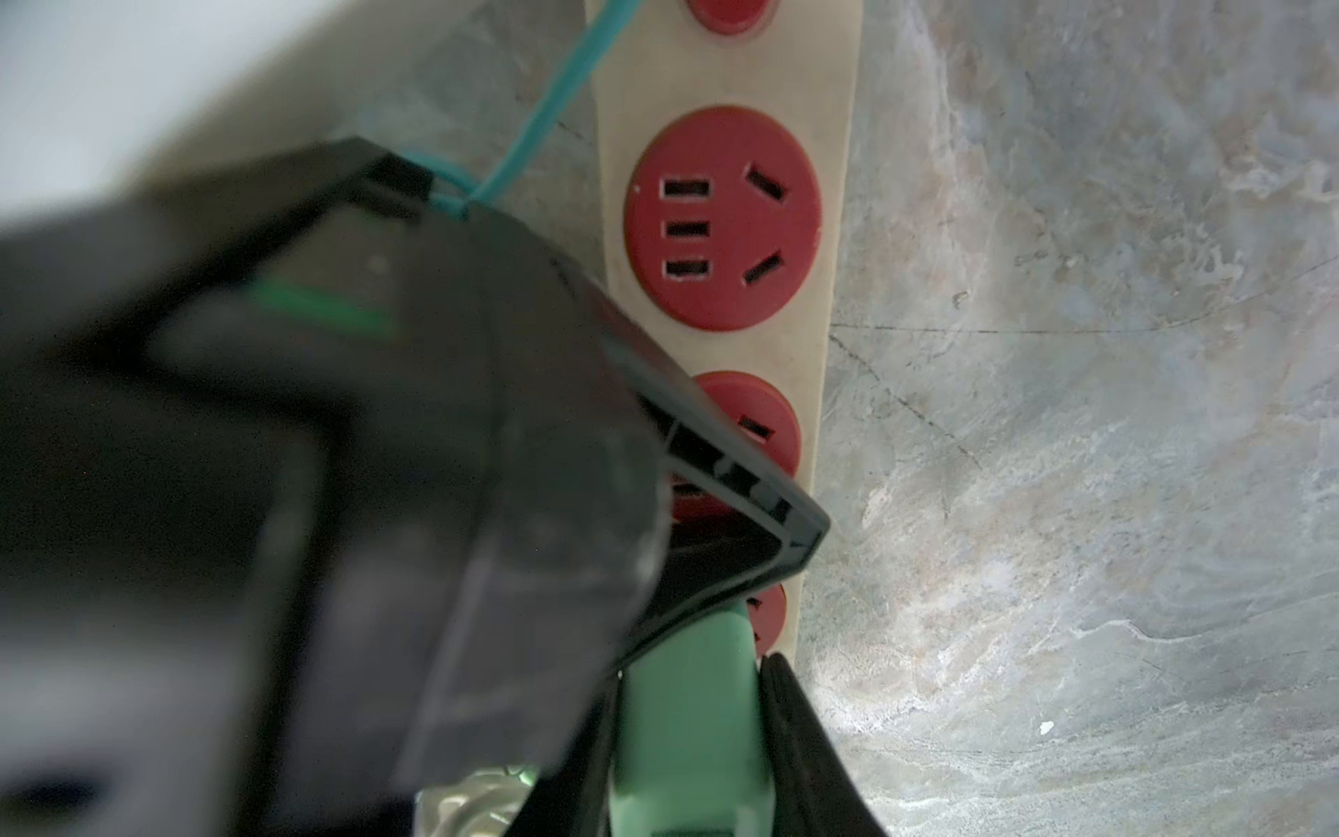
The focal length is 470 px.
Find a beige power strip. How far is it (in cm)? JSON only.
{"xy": [671, 71], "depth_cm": 8.0}
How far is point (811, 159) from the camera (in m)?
0.09
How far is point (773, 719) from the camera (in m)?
0.08
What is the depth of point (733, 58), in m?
0.08
